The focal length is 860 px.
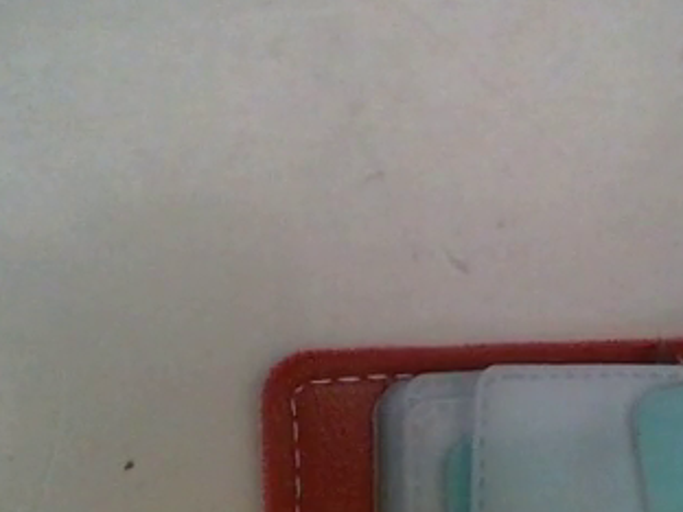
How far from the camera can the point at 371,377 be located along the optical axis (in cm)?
9.5

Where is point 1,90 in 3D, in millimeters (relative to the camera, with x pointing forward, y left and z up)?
(90, 33, 16)

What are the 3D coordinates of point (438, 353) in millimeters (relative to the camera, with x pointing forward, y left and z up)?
(97, -11, -11)

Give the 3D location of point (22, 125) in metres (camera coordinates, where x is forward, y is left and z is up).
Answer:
(0.090, 0.031, 0.012)

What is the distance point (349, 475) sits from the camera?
3.70 inches

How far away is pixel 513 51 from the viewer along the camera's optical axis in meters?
0.101

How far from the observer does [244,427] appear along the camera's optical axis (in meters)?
0.093

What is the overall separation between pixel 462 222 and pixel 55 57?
45 millimetres

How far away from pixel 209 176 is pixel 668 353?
59 millimetres

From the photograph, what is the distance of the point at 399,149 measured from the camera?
9.8 cm

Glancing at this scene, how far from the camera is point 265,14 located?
0.095 meters

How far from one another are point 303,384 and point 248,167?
2.4cm

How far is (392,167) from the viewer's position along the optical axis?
97 mm

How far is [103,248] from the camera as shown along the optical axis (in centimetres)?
9.1

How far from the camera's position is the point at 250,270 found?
94 mm

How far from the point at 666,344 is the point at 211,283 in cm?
5.5

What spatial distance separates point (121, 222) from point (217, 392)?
2.0 centimetres

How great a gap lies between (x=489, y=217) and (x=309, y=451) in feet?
0.110
